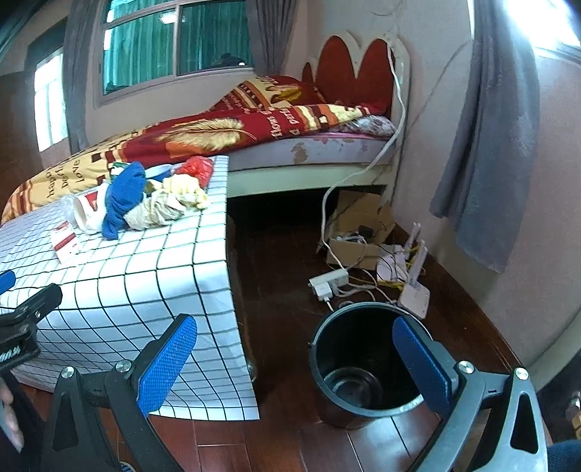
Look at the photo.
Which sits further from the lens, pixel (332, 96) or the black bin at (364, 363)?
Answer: Pixel (332, 96) is the farther one.
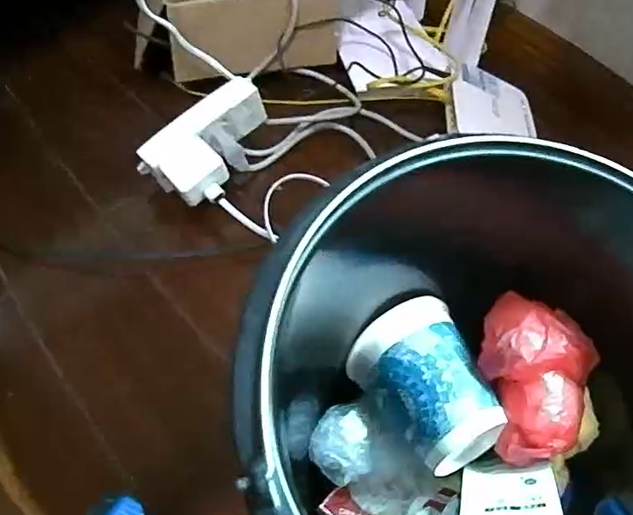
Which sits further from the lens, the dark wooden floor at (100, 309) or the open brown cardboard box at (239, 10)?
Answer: The open brown cardboard box is the farther one.
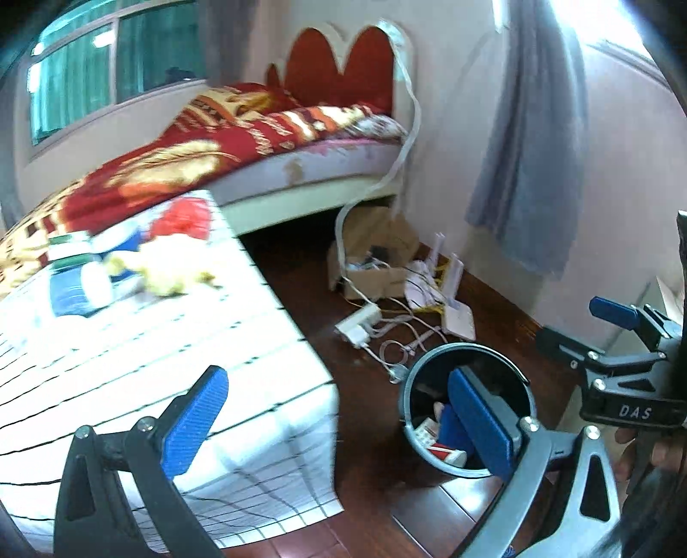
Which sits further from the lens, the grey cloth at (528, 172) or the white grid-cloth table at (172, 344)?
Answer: The grey cloth is the farther one.
